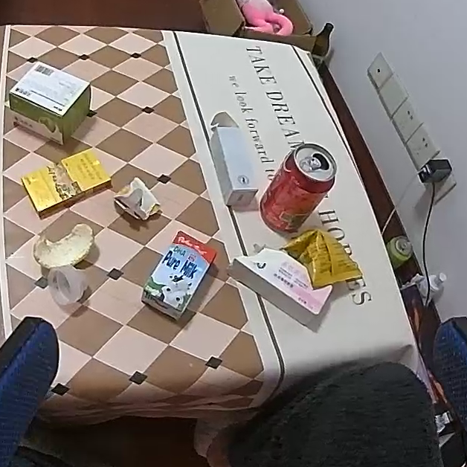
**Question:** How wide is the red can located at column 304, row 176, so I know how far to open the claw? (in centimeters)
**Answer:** 6.2 centimeters

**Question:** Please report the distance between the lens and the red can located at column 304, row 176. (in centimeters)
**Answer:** 51.8 centimeters

